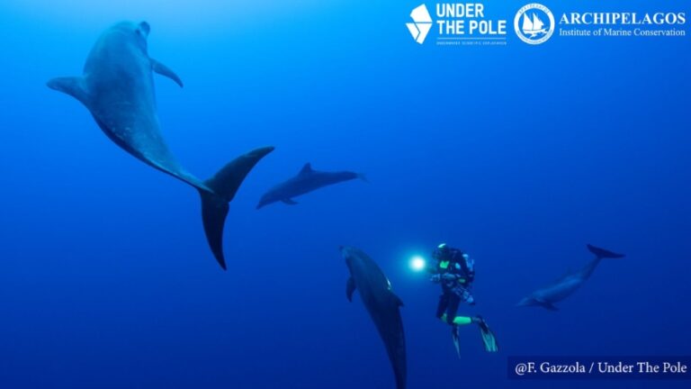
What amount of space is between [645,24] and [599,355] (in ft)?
51.3

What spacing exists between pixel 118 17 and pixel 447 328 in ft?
65.6

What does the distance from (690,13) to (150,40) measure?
84.1 ft

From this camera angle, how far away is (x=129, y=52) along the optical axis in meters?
3.65

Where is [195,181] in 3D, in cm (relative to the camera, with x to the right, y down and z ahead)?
(-78, -7, 266)

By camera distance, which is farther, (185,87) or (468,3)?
(185,87)

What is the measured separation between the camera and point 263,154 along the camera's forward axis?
3.07 metres

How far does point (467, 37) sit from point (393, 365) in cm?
1733

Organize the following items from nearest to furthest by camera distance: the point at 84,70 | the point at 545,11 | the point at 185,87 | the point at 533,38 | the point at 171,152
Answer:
the point at 171,152 → the point at 84,70 → the point at 545,11 → the point at 533,38 → the point at 185,87

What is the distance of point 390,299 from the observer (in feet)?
15.4

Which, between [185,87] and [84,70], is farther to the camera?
[185,87]

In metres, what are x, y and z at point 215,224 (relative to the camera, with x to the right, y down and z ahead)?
(-0.74, 0.17, 2.93)

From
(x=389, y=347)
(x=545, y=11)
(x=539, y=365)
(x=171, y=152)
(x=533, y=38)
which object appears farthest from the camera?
(x=533, y=38)

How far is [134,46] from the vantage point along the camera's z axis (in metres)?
3.86

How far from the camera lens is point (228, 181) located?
2971 mm

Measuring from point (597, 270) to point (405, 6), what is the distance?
1437 centimetres

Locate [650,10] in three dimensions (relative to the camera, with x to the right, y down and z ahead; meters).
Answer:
(12.18, -7.36, 20.52)

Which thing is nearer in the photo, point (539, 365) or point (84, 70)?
point (84, 70)

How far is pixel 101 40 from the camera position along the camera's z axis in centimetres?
381

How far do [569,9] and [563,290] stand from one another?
1254cm

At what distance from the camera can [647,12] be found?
20797 millimetres

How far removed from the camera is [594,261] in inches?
391

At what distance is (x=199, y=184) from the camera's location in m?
2.71
